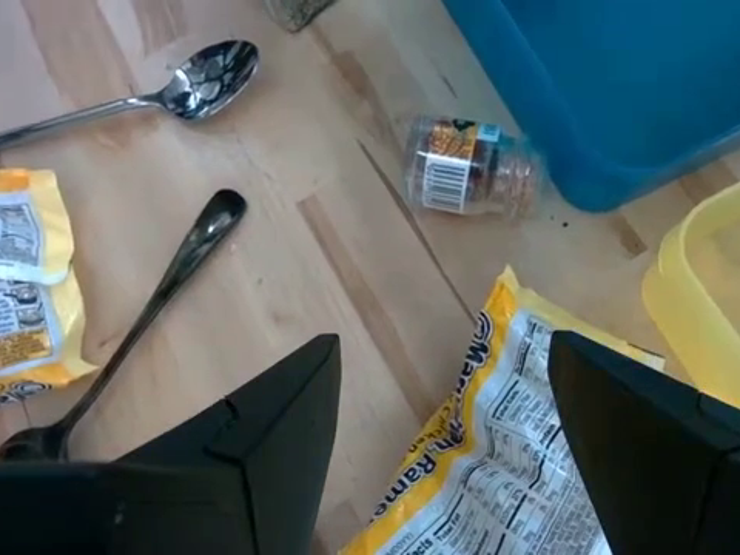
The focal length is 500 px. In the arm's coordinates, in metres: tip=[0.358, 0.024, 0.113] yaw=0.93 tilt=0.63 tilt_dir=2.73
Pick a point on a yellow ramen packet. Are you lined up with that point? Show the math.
Yellow ramen packet: at (511, 432)
Going straight down, the gripper lands at: (473, 379)
Error right in the image ≈ 0.014 m
Error up in the image ≈ -0.018 m
Image right, in the arm's axes = (cos(yaw), sin(yaw)) = (cos(0.93), sin(0.93)) = (0.598, 0.802)
Image up, in the arm's axes = (-sin(yaw), cos(yaw)) = (-0.802, 0.598)
Move = error right × image right + error up × image up = 0.014 × (0.598, 0.802) + (-0.018) × (-0.802, 0.598) = (0.023, 0.000) m
Target = tip + move = (0.358, 0.024) + (0.023, 0.000) = (0.381, 0.024) m
Distance to move = √(0.023² + 0.000²) = 0.023 m
Lined up (within 0.02 m)? 0.023 ≥ 0.02, so no
